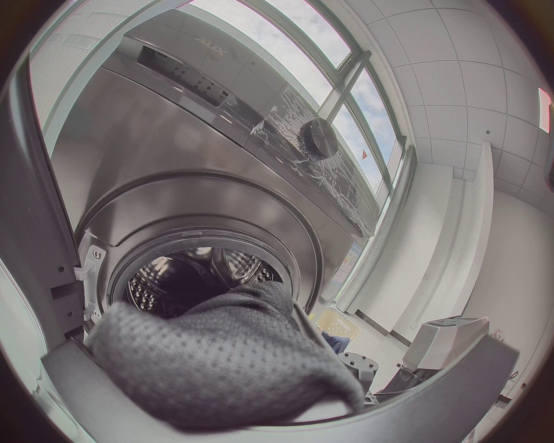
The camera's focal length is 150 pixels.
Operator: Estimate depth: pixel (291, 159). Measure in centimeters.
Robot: 18.2 cm
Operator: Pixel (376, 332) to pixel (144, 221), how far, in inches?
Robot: 103.4 in
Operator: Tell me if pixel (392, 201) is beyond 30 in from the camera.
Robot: yep
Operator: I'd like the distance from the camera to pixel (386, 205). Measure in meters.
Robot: 1.892 m
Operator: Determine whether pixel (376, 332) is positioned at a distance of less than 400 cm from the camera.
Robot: yep
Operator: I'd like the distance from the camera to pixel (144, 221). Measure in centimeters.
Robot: 13.3 cm
